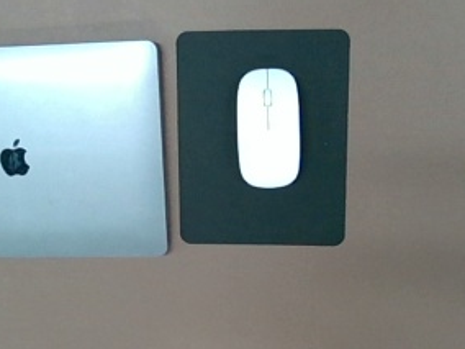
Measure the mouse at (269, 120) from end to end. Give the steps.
True size: about 11.2 cm
Opposite edges: (269, 67), (269, 187)
Size in pixels = 187 - 67 = 120 px
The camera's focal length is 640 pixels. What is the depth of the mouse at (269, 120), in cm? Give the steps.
Distance from the camera = focal length * true size / size in pixels = 640 * 11.2 / 120 = 59.7 cm
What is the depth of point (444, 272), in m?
0.627
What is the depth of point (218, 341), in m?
0.662
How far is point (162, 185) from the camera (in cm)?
62.6
